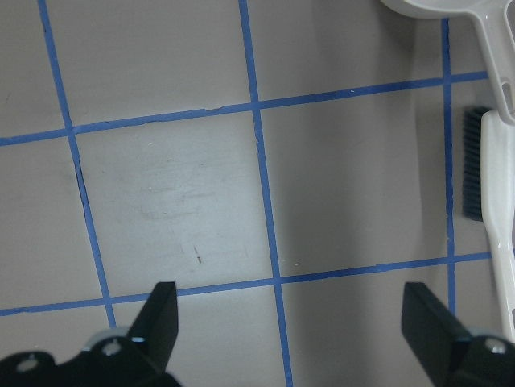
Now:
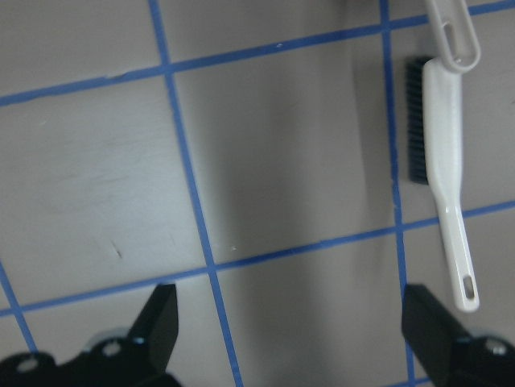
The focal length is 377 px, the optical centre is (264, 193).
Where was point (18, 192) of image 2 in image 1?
[124, 199]
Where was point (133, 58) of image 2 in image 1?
[230, 96]
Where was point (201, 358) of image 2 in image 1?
[259, 363]
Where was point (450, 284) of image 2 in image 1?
[498, 317]
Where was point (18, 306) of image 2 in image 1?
[109, 297]
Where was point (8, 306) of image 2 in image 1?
[101, 297]
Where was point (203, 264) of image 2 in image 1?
[270, 276]
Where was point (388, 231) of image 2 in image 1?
[440, 261]
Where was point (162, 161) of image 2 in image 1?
[244, 183]
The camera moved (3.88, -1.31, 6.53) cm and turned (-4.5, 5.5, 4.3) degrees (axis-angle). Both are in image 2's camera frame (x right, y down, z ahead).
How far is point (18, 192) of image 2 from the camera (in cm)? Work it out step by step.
In image 1: (124, 199)
Lens distortion: small
Corrected for the turn = (124, 199) rotated by (4.5, -5.5, -4.3) degrees = (81, 181)
Disparity in x = 81 − 18 = 63 px
Pixels from centre = 81 − 264 = -183 px
Depth = (focal length × move right − pixels from centre × move ahead) / disparity = (377 × 3.88 − (-183) × 6.53) / 63 = (1462.76 − (-1194.99)) / 63 = 2657.75 / 63 = 42.2 cm
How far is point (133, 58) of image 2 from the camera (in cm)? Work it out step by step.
In image 1: (230, 96)
Lens distortion: small
Corrected for the turn = (230, 96) rotated by (4.5, -5.5, -4.3) degrees = (183, 66)
Disparity in x = 183 − 133 = 50 px
Pixels from centre = 183 − 264 = -81 px
Depth = (focal length × move right − pixels from centre × move ahead) / disparity = (377 × 3.88 − (-81) × 6.53) / 50 = (1462.76 − (-528.93)) / 50 = 1991.69 / 50 = 39.8 cm
